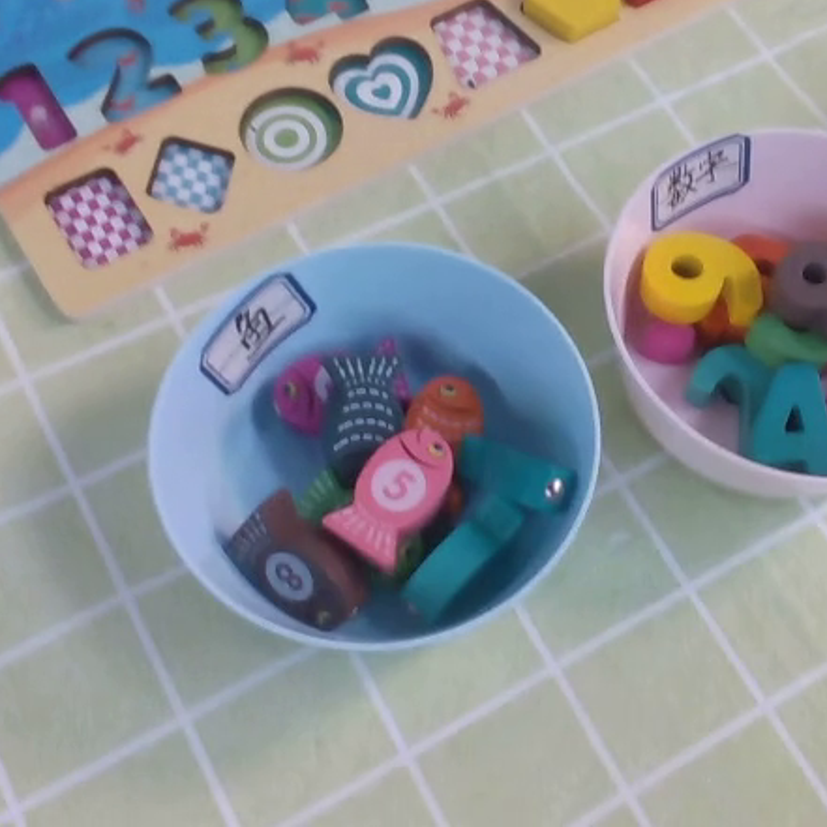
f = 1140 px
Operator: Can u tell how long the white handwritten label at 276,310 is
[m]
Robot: approx. 0.036 metres
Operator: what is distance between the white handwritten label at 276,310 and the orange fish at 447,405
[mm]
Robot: approx. 57 millimetres
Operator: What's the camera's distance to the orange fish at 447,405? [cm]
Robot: approx. 34.2 centimetres
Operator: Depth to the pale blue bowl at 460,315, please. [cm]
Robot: approx. 34.4 centimetres
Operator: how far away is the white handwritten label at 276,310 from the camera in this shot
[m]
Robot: approx. 0.333 metres
